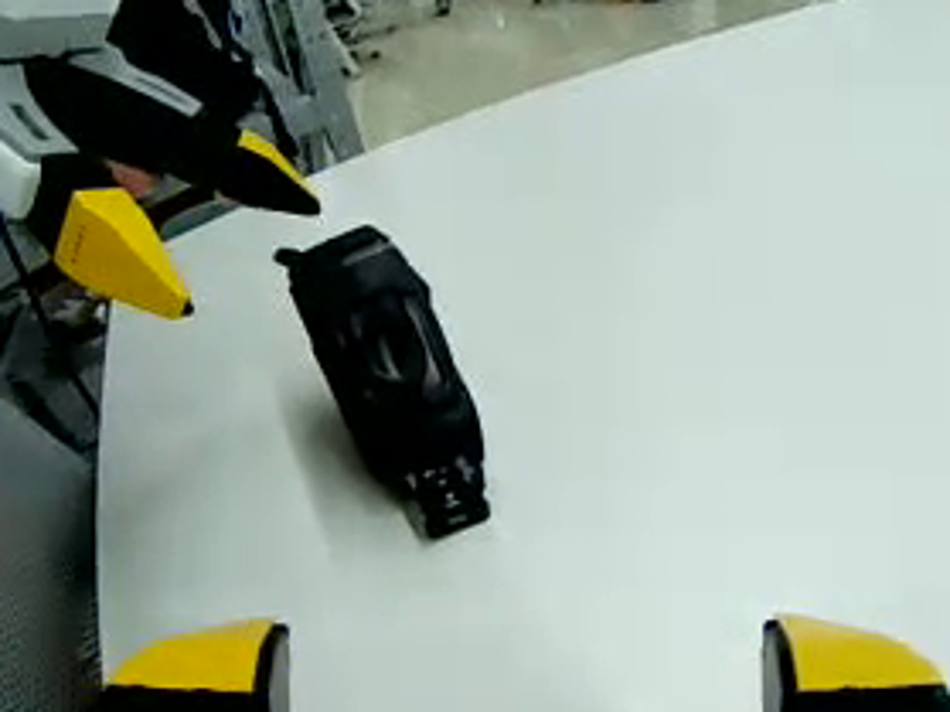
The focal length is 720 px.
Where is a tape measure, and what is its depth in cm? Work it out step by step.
Pixel: (386, 373)
Endpoints: (337, 235), (455, 533)
Size in the image = √((455 - 337)² + (533 - 235)²) = 321 px
Physical size ≈ 11.6 cm
Distance = focal length × physical size / size in the image = 720 × 11.6 / 321 = 26.0 cm
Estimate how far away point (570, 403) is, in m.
0.293
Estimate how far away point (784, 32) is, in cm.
70.8
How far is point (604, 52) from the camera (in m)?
3.391
